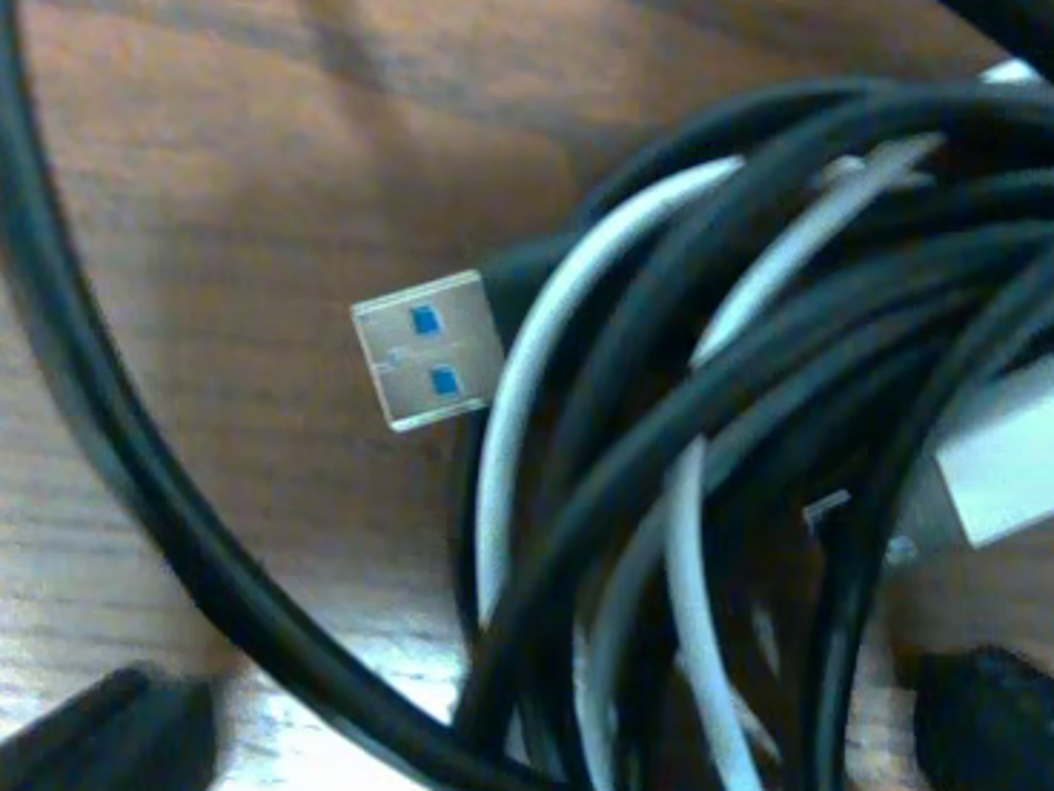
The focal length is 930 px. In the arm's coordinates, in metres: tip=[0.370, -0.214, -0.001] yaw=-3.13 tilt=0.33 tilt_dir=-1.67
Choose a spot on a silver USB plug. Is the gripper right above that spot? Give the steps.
Silver USB plug: pixel (422, 325)
Spot straight below the gripper: (544, 711)
Offset right in the image ≈ -0.013 m
Offset up in the image ≈ 0.039 m
Image right, in the arm's axes = (cos(yaw), sin(yaw)) = (cos(-3.13), sin(-3.13)) = (-1.000, -0.012)
Image up, in the arm's axes = (-sin(yaw), cos(yaw)) = (0.012, -1.000)
Move = offset right · image right + offset up · image up = -0.013 · (-1.000, -0.012) + 0.039 · (0.012, -1.000) = (0.013, -0.039) m
Target = tip + move = (0.370, -0.214) + (0.013, -0.039) = (0.383, -0.253) m
Length of the move = √(0.013² + (-0.039)²) = 0.041 m
Lined up (within 0.02 m)? 0.041 ≥ 0.02, so no
